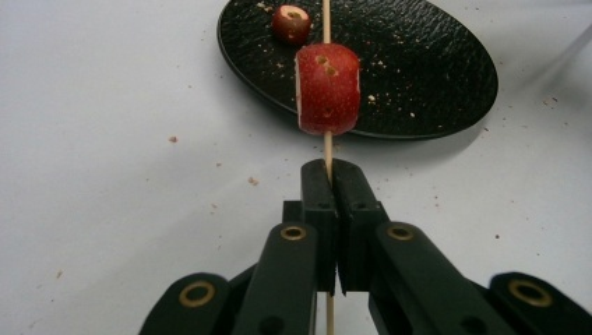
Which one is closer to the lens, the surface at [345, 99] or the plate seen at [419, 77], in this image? The surface at [345, 99].
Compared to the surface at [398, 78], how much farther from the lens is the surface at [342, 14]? 4.4 cm.
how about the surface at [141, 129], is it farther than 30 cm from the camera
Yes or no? No.
